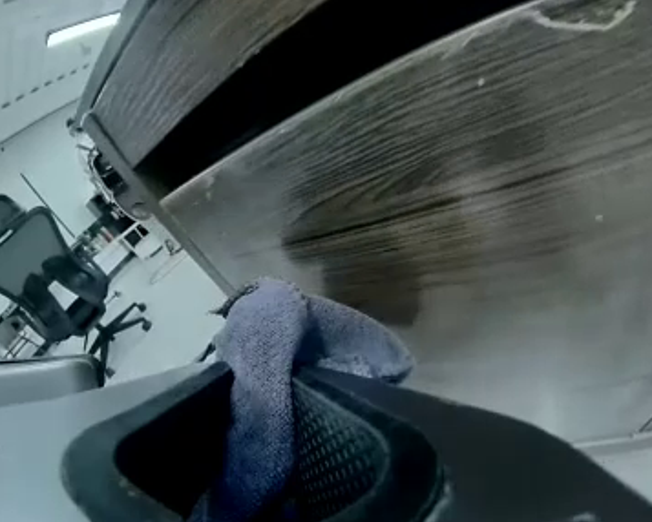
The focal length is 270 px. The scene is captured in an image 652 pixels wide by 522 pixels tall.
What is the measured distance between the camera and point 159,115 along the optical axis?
0.116 metres

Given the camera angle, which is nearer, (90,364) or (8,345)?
(90,364)

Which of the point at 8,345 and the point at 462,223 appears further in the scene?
the point at 8,345

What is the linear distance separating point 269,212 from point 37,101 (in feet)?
15.631

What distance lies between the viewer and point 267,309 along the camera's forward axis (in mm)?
106

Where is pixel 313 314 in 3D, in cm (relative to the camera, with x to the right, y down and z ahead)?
(-0.5, 2.2, 11.4)

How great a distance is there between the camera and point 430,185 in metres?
0.113

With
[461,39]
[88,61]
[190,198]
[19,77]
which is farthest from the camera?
[88,61]

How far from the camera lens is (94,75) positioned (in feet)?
0.343

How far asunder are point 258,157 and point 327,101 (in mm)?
44

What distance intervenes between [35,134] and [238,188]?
181.30 inches

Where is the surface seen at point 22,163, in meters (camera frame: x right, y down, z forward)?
(-3.881, -1.208, 2.089)

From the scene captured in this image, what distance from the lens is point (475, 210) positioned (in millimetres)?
116

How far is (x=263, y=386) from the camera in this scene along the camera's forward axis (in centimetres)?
9.0

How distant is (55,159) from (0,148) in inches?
31.28

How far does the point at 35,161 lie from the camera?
2.229 m

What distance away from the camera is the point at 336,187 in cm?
12.6

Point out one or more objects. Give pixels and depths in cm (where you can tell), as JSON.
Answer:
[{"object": "wooden cabinet door", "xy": [526, 165]}, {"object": "blue cloth", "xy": [258, 402], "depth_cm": 9.0}]
